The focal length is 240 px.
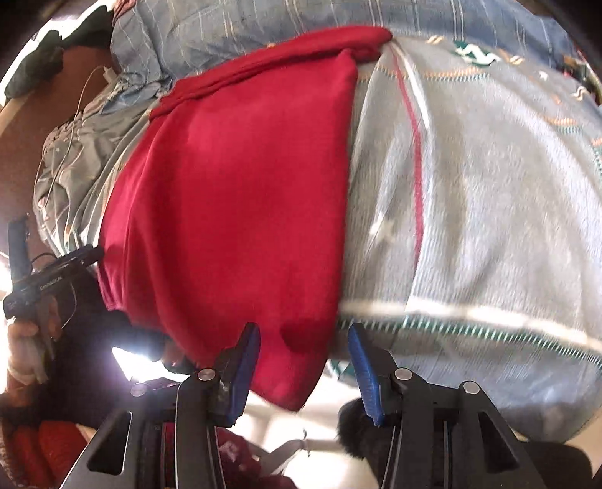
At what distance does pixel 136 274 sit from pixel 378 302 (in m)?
0.192

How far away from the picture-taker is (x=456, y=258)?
102 mm

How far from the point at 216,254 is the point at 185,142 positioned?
14.7 centimetres

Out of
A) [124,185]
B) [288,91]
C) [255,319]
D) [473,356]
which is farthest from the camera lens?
[124,185]

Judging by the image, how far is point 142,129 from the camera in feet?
1.151

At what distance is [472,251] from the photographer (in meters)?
0.099

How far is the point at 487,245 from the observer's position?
0.096 metres

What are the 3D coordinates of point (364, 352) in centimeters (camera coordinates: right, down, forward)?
(2.6, 4.3, 8.6)

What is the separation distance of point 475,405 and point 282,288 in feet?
0.356

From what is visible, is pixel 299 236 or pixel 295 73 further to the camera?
pixel 295 73

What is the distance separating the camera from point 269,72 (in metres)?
0.227

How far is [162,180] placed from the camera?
0.626 feet

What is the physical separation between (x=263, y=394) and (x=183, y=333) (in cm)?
6.9

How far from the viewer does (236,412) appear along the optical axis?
6.3 centimetres

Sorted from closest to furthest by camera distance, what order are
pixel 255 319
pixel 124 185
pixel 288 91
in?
pixel 255 319
pixel 288 91
pixel 124 185

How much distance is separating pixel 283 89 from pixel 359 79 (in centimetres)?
7.1

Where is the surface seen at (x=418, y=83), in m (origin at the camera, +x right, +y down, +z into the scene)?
(0.096, -0.138, 0.145)

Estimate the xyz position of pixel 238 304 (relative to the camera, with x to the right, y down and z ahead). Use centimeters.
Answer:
(-3.7, 3.5, 13.5)

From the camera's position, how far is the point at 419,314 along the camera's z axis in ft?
0.331

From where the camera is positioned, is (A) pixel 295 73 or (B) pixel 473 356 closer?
(B) pixel 473 356

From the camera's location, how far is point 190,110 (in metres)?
0.257

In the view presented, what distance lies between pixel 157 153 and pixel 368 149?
21.0 cm

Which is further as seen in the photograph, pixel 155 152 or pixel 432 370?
pixel 155 152
